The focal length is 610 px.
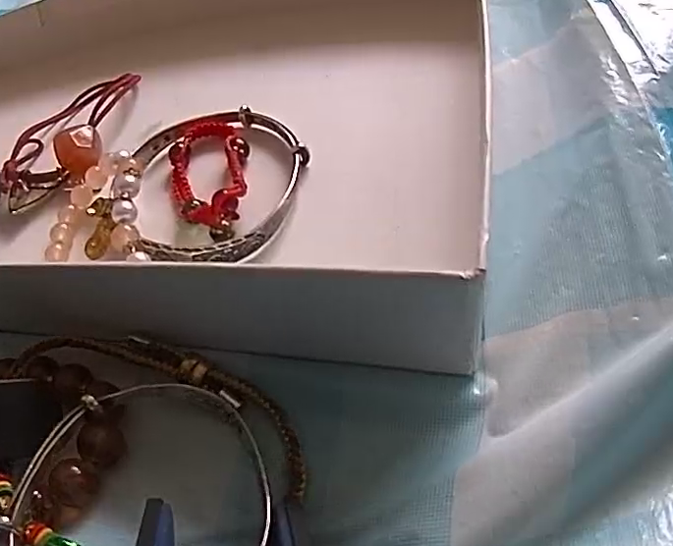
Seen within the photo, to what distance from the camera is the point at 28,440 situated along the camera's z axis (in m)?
0.12

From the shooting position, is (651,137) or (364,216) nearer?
(651,137)

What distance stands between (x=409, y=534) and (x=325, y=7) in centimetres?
21.8

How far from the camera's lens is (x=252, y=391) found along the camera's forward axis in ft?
0.44

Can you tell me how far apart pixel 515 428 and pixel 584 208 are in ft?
0.19

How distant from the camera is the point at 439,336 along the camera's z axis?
0.396ft

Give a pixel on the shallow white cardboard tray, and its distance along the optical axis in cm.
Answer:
[457,315], 11.5 cm

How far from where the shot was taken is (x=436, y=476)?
11.5cm

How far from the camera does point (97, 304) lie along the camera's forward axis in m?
0.14

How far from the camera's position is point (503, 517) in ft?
0.32

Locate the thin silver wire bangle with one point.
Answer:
[254,452]

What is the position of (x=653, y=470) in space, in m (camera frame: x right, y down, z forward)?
(0.062, 0.034, 0.099)

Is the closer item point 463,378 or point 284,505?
point 284,505

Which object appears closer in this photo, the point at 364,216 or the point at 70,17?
the point at 364,216

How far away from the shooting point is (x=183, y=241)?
0.17 meters

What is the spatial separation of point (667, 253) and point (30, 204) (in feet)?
0.66

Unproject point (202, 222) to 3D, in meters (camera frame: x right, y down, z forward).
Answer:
(-0.038, -0.015, 0.172)

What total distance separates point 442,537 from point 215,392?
0.06 m

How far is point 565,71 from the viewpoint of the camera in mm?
172
